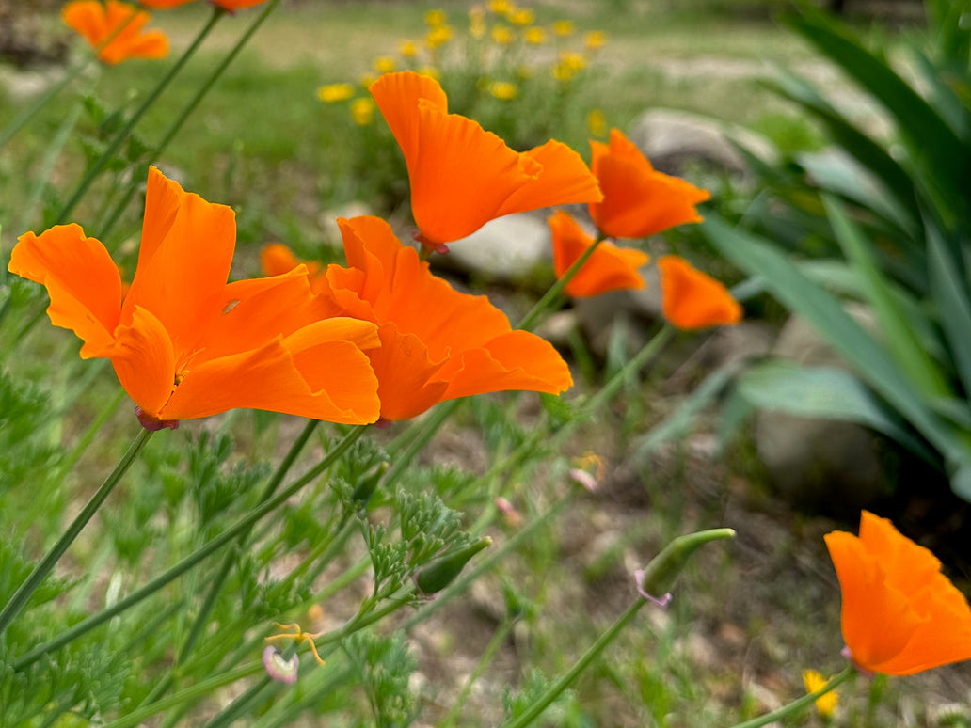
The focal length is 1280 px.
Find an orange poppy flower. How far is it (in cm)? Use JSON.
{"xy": [203, 319], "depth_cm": 24.8}
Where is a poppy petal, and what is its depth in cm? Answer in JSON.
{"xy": [73, 283], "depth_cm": 24.2}
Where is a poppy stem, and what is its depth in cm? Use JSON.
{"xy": [167, 572], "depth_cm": 24.8}
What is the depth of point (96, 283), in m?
0.24
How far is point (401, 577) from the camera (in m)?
0.26
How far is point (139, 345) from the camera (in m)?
0.23
